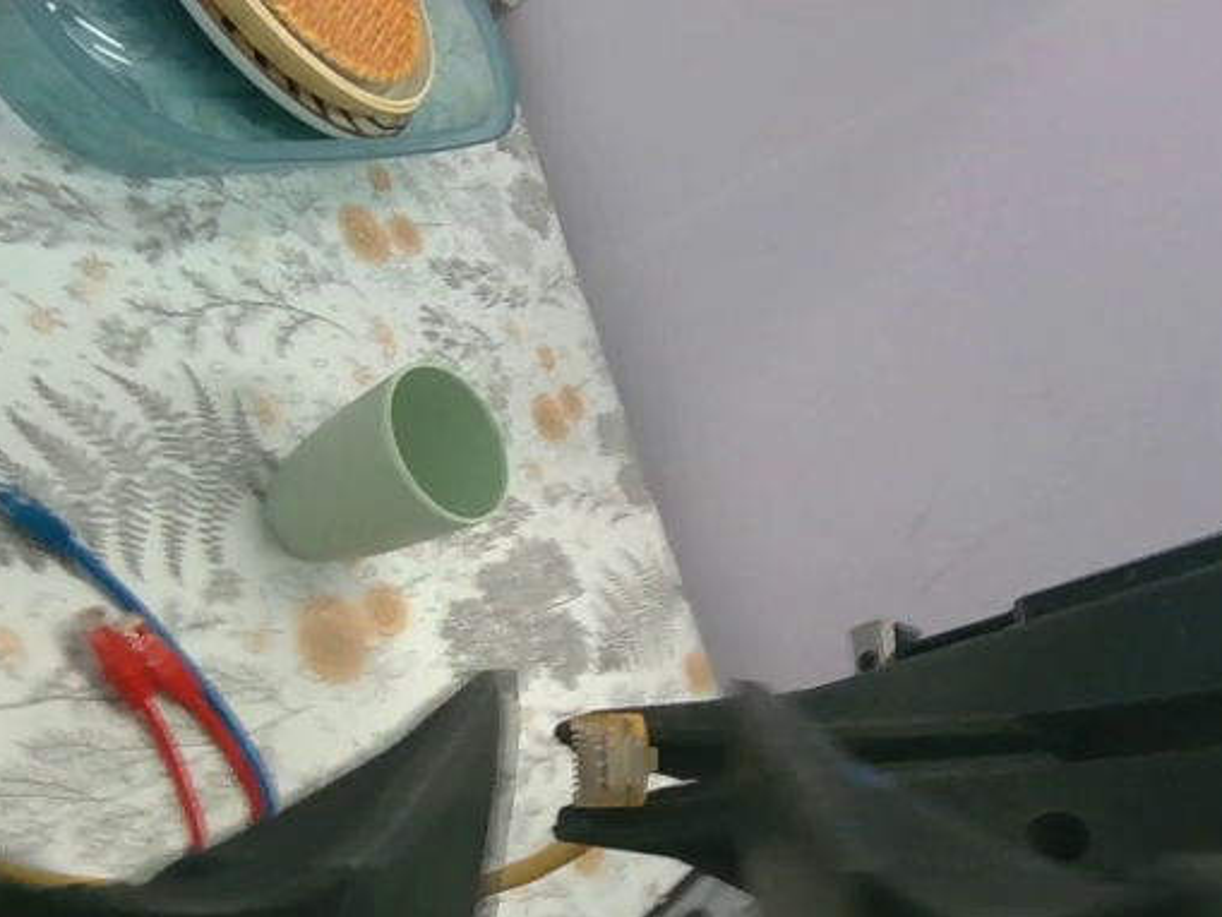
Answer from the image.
1. For an arm entering from the right edge of the camera's view, which of the pale green cup or the yellow plug is first in line?
The yellow plug
2. To help a person at the camera spot the yellow plug, should I tell them it's left or right of the pale green cup?
Right
3. Moving straight from the camera at a steady speed, which of the pale green cup or the yellow plug would be reached sooner?
The yellow plug
4. In the OpenGL convention, where the camera looks down the negative z axis, which object has a z value nearer to zero, the yellow plug or the pale green cup?
The yellow plug
